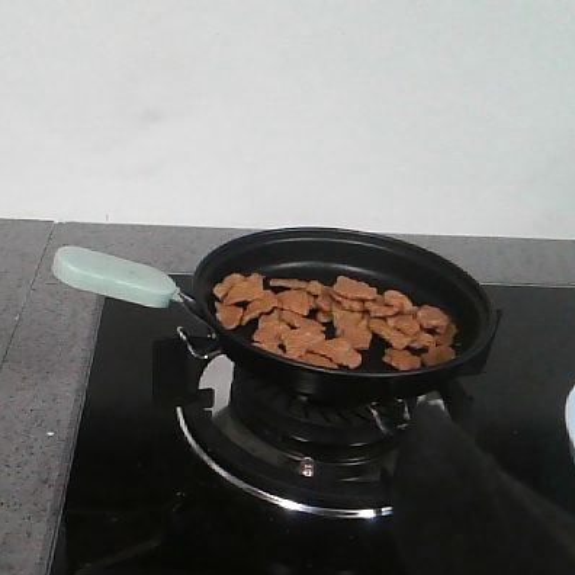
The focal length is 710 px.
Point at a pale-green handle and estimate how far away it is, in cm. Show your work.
Location: (89, 269)
Opposite edges: (55, 261), (175, 294)
Span in the image = sqrt((175 - 55)**2 + (294 - 261)**2) = 124 px
Real span ~ 6.4 cm
Depth = focal length * real span / span in the image = 710 * 6.4 / 124 = 36.6 cm
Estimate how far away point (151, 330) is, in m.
0.518
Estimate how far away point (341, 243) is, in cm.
47.1
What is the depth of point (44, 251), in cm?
62.1
